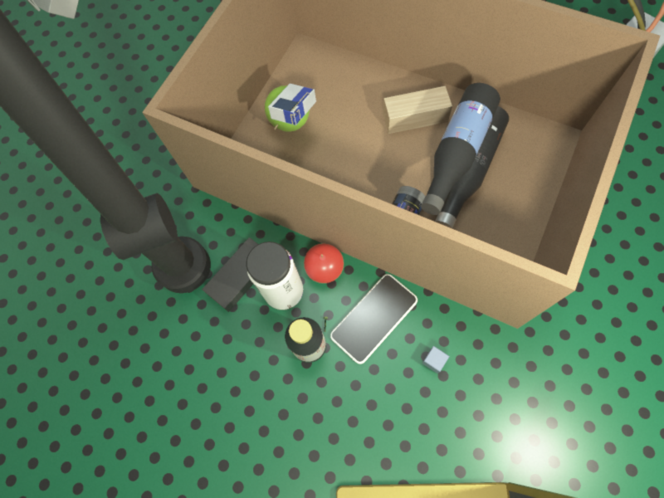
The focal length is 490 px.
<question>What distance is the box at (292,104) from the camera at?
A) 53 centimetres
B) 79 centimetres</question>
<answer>B) 79 centimetres</answer>
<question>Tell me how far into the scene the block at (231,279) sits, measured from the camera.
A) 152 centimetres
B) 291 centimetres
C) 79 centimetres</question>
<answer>C) 79 centimetres</answer>
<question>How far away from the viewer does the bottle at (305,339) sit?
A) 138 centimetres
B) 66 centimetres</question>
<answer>B) 66 centimetres</answer>
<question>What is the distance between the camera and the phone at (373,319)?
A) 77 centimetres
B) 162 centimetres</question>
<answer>A) 77 centimetres</answer>
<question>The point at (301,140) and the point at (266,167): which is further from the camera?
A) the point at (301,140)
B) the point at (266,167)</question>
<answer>A) the point at (301,140)</answer>
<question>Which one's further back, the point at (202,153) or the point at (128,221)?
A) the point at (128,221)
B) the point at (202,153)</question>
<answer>B) the point at (202,153)</answer>
